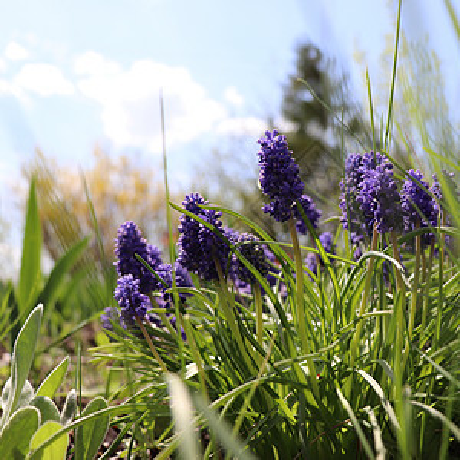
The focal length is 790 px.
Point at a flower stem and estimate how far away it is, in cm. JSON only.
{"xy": [301, 302], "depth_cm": 36.8}
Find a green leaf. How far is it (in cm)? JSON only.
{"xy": [29, 255], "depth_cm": 73.7}
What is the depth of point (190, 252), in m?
0.40
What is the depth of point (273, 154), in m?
0.38
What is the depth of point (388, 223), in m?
0.37
